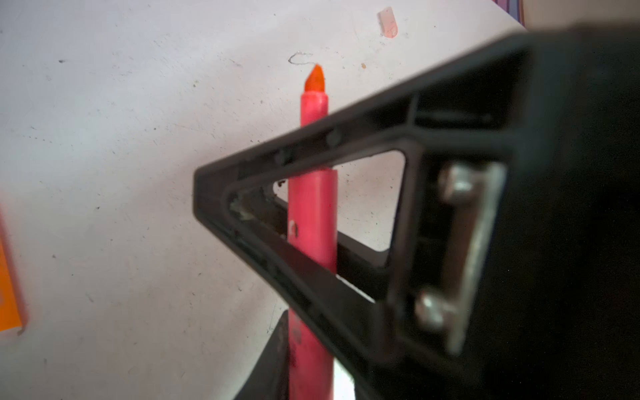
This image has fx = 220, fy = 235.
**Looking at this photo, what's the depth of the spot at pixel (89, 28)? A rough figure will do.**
21 cm

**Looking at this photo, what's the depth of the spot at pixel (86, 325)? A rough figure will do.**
14 cm

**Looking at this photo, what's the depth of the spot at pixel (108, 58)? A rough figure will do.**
20 cm

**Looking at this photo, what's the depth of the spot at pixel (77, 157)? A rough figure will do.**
17 cm

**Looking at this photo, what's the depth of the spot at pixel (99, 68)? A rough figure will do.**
20 cm

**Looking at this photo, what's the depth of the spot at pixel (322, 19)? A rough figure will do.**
28 cm

